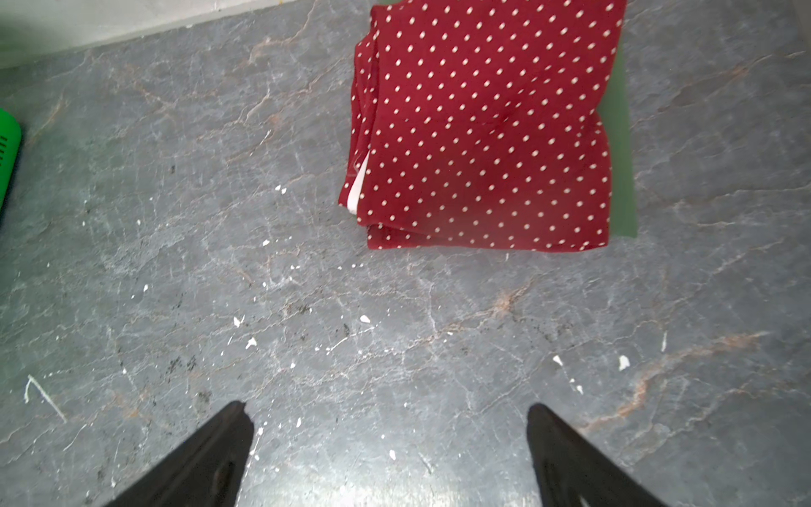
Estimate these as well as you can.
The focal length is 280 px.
Operator: Quick check: is the red polka-dot skirt located at (483,131) more than 0.45 m away from the fingertips on the gripper, as the crow flies?
(A) No
(B) Yes
Robot: (A) No
Operator: Which way must the dark green skirt located at (621,145) move to reach the red polka-dot skirt located at (483,131), left or right?
(A) right
(B) left
Robot: (B) left
Operator: Suppose the gripper extends 0.1 m forward. Do the fingertips end up beyond the point level with the dark green skirt located at (621,145)?
(A) No
(B) Yes
Robot: (A) No
